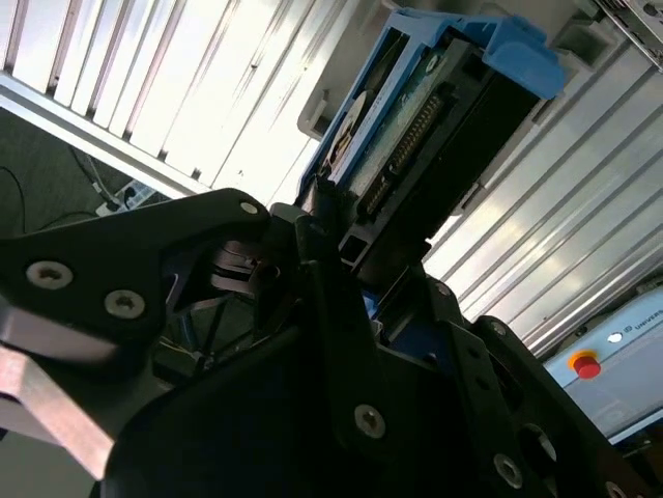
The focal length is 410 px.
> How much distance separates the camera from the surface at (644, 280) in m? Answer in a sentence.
Measured from the camera, the surface at (644, 280) is 0.511 meters away.
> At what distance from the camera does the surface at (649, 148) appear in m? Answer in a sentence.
The distance between the lens and the surface at (649, 148) is 0.428 meters.
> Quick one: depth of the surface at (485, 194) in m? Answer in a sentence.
Seen from the camera, the surface at (485, 194) lies at a depth of 0.458 meters.
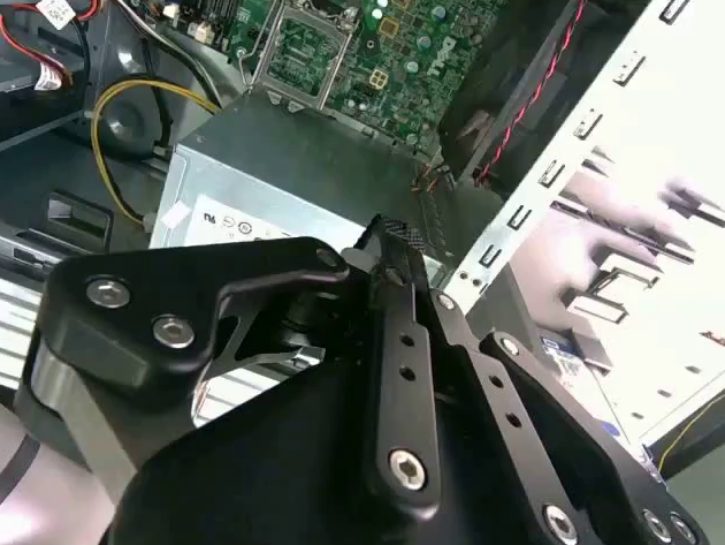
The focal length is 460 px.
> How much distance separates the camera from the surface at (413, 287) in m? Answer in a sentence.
Measured from the camera, the surface at (413, 287) is 0.124 meters away.
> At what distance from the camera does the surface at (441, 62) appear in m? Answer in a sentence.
The distance between the lens and the surface at (441, 62) is 0.305 meters.
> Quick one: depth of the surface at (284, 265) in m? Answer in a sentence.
Seen from the camera, the surface at (284, 265) lies at a depth of 0.104 meters.
